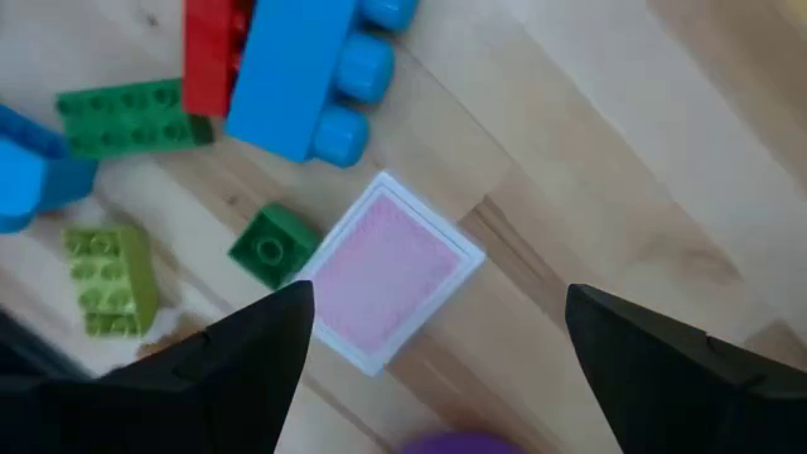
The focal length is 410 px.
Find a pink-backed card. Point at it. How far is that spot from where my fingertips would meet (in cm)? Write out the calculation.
Where the fingertips would meet: pixel (443, 299), depth ≈ 10.9 cm
Pink-backed card: pixel (382, 274), depth ≈ 20.7 cm
Forward = object depth - fingertip depth = 20.7 - 10.9 = 9.8 cm
Right of the fingertips ≈ -2.1 cm
Down from the fingertips ≈ 0.4 cm
Total distance = √(forward² + right² + down²) = √(9.8² + (-2.1)² + 0.4²) = 10.0 cm
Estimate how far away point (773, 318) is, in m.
0.216
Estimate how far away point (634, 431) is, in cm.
8.0
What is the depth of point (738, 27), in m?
0.180
